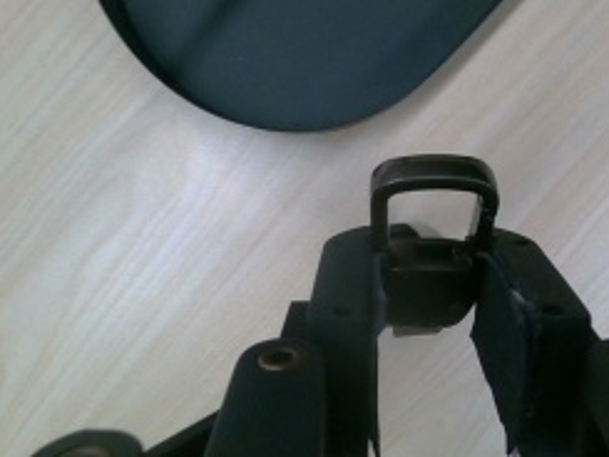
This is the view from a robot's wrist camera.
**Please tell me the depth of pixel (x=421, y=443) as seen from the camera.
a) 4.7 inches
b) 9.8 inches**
b

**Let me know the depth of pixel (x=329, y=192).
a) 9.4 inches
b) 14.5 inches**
a

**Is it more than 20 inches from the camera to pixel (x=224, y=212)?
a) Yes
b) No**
b

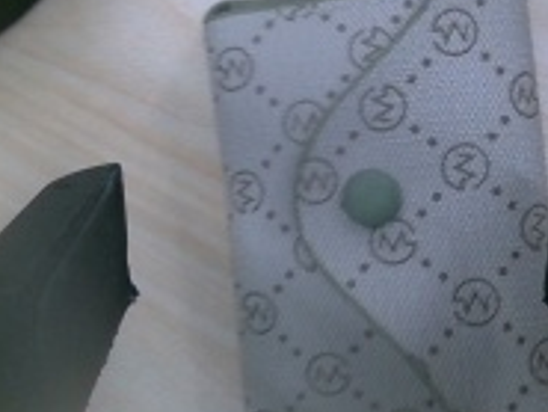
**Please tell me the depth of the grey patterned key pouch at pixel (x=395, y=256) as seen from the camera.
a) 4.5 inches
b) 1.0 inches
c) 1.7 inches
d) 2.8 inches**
a

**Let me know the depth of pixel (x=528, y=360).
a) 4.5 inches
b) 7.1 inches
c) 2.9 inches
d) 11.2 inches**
a

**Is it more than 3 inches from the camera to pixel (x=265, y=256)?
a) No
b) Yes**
b

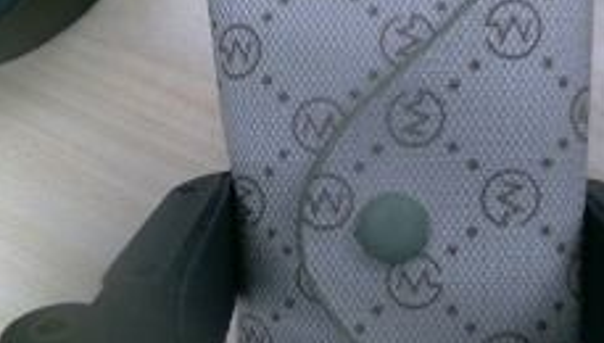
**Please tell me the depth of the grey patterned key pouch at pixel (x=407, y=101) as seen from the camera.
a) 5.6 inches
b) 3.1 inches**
b

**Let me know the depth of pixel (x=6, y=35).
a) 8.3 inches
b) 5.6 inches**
b

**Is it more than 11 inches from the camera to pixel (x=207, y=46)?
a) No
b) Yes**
a

